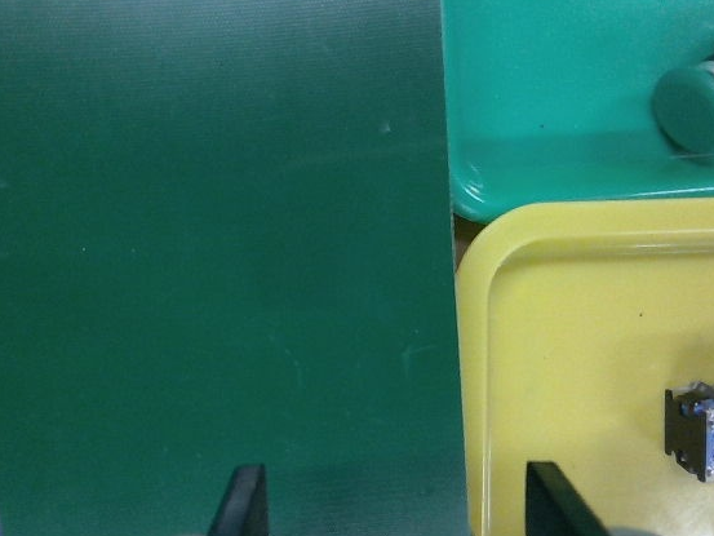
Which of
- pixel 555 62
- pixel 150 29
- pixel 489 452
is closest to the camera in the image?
pixel 150 29

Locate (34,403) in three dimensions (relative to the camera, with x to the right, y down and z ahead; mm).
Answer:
(-98, 41, 180)

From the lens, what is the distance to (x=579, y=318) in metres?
0.269

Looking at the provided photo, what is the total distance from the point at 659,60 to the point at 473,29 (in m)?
0.082

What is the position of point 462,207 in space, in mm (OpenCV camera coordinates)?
(41, -23, 233)

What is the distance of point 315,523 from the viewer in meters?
0.196

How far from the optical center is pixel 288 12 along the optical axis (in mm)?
172

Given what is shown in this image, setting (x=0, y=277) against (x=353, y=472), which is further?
(x=353, y=472)

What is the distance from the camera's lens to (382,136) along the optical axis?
180mm

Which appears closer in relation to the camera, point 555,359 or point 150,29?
point 150,29

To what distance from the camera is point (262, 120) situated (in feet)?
0.577

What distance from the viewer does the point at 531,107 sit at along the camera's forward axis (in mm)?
253

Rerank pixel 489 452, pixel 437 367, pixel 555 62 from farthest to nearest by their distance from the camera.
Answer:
pixel 489 452 → pixel 555 62 → pixel 437 367

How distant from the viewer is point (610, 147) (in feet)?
0.850

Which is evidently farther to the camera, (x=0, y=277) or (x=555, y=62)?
(x=555, y=62)

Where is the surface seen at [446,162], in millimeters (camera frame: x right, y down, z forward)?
(27, -32, 183)

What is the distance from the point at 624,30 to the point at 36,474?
0.275 metres

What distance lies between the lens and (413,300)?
18.9 centimetres

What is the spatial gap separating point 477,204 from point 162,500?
153mm

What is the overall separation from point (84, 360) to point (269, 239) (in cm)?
6.7

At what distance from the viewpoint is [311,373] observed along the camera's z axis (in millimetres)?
189

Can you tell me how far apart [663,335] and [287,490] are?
18.6 cm

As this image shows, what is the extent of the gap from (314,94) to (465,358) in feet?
0.387
